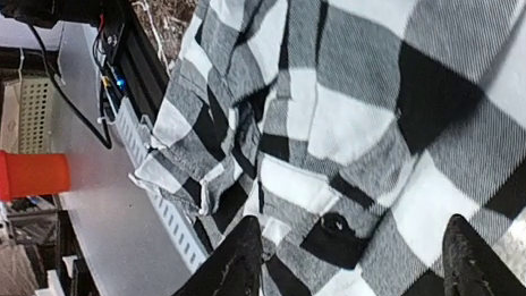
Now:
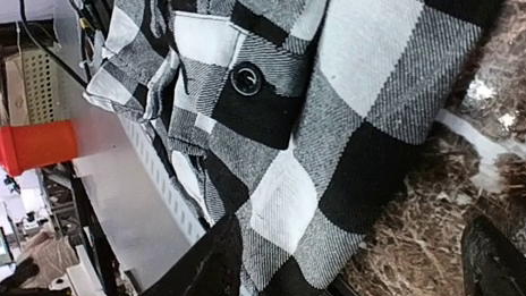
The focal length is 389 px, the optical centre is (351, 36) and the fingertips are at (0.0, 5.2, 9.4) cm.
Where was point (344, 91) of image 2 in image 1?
[416, 248]
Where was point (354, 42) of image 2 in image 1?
[429, 220]
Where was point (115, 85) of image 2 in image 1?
[163, 174]
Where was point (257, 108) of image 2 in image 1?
[338, 244]
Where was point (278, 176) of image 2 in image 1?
[345, 287]
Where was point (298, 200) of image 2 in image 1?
out of view
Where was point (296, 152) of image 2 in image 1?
[364, 274]
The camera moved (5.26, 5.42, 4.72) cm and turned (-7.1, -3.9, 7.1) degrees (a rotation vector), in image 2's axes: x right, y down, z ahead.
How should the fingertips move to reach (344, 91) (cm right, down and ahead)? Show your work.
In image 1: (416, 248)
Lens distortion: too large to triangulate
Estimated depth ~ 11.5 cm
Right of the camera = (x - centre x) * depth / focal length = (344 - 351) * 11.5 / 389 = -0.2 cm
Down from the camera = (y - centre y) * depth / focal length = (91 - 36) * 11.5 / 389 = 1.6 cm
From the fingertips = (right, down, depth) - fingertips = (-0.2, 1.6, 11.5) - (0.0, 5.2, 9.4) = (-0.2, -3.6, 2.1) cm
Between the fingers? no
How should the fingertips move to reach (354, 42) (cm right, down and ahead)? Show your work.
In image 1: (429, 220)
Lens distortion: too large to triangulate
Estimated depth ~ 11.4 cm
Right of the camera = (x - centre x) * depth / focal length = (354 - 351) * 11.4 / 389 = 0.1 cm
Down from the camera = (y - centre y) * depth / focal length = (42 - 36) * 11.4 / 389 = 0.2 cm
From the fingertips = (right, down, depth) - fingertips = (0.1, 0.2, 11.4) - (0.0, 5.2, 9.4) = (0.1, -5.0, 2.0) cm
Between the fingers? no
